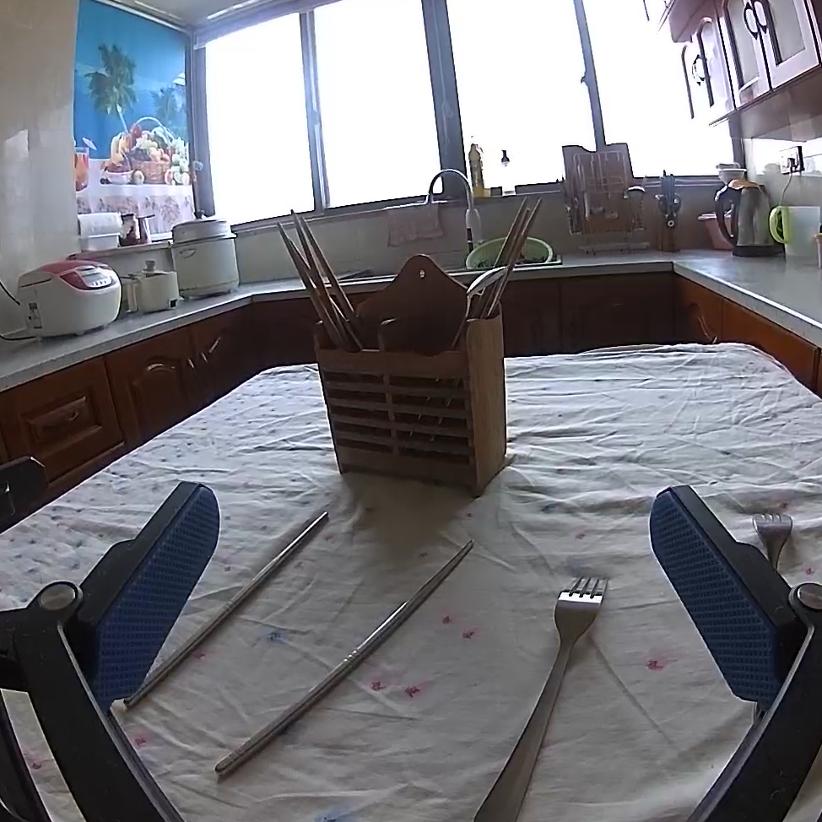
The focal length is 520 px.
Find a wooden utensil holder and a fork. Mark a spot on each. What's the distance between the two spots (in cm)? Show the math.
Wooden utensil holder: at (418, 417), depth ≈ 41.0 cm
Fork: at (581, 599), depth ≈ 24.2 cm
Gap across the image ≈ 11.7 cm
Depth gap = 41.0 - 24.2 = 16.8 cm
Total distance = √(gap across the image² + depth gap²) = √(11.7² + 16.8²) = 20.5 cm
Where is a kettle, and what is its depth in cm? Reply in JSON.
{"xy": [741, 199], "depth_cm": 139.3}
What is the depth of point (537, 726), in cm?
17.5
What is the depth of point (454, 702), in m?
0.197
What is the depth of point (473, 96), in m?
2.186
